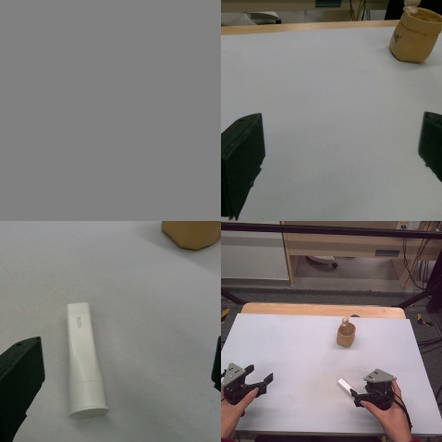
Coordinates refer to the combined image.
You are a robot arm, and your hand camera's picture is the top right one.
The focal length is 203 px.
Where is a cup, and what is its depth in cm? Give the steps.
Location: (417, 35)
Edge pixels: (396, 25), (437, 39)
Apparent size = √((437 − 396)² + (39 − 25)²) = 43 px
Actual size ≈ 7.2 cm
Depth = focal length × actual size / apparent size = 203 × 7.2 / 43 = 34.0 cm
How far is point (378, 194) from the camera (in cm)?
17.7
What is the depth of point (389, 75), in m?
0.33
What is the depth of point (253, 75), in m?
0.29
